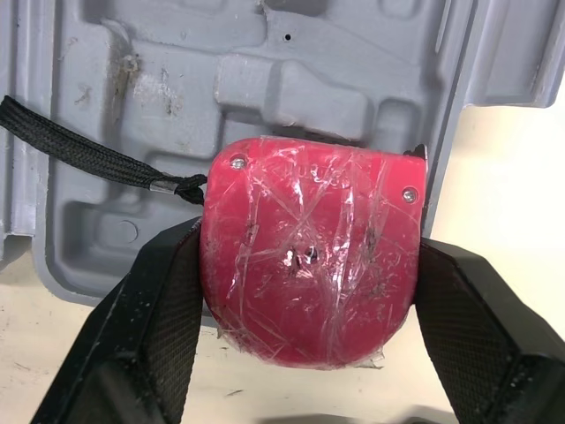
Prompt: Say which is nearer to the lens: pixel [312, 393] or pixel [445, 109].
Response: Pixel [445, 109].

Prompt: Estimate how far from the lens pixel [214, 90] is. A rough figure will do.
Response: 10 centimetres.

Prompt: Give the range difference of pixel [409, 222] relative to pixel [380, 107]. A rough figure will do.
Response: -2 centimetres.

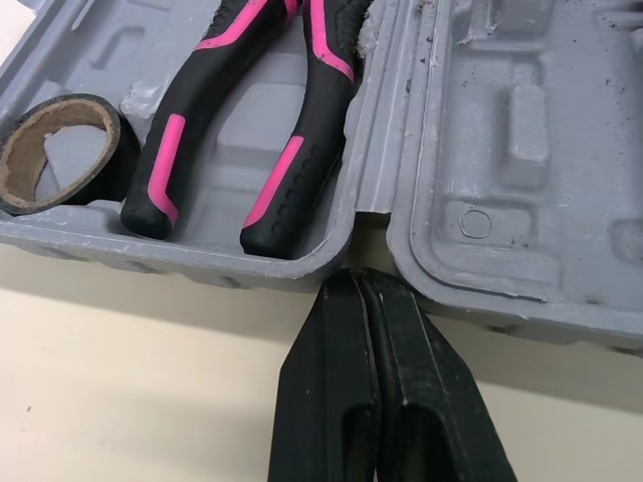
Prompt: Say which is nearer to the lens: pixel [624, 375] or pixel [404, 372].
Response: Pixel [404, 372].

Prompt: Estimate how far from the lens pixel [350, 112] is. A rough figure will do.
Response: 10 centimetres.

